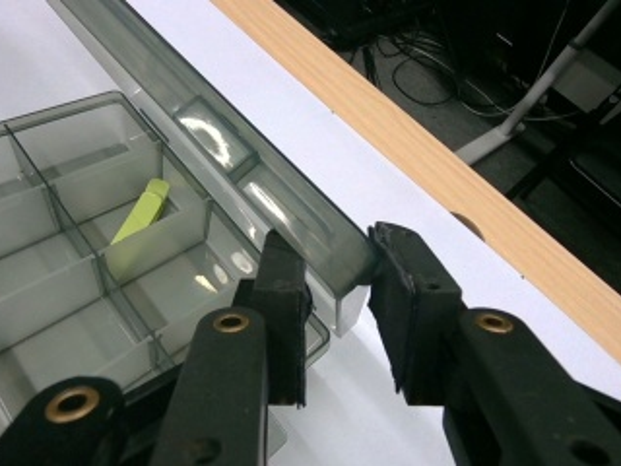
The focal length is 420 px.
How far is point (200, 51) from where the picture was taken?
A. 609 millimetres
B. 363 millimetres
B
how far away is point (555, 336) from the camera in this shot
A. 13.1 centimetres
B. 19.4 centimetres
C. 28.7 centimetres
C
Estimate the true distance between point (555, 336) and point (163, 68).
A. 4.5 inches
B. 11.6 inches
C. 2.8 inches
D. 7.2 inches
B
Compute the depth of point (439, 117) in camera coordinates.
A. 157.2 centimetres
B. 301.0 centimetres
A
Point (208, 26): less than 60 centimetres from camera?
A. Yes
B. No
A
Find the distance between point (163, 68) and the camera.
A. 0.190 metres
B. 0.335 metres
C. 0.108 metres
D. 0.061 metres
C
